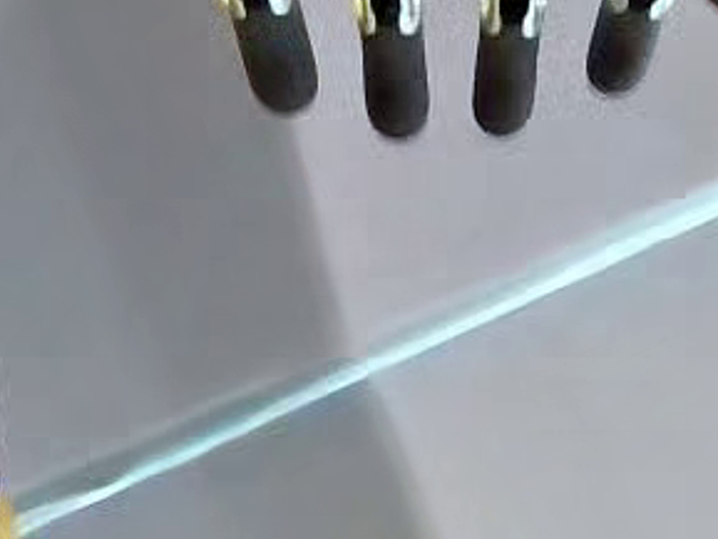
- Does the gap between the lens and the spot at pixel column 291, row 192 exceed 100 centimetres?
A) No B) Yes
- A
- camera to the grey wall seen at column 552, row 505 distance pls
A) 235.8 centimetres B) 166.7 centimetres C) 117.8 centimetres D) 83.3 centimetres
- D
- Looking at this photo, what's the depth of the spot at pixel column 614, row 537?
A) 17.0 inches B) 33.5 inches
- B
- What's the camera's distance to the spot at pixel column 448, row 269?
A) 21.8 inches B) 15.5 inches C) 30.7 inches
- C
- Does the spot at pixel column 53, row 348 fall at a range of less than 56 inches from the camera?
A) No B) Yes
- B
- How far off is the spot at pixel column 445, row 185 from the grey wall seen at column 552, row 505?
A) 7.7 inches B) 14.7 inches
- B
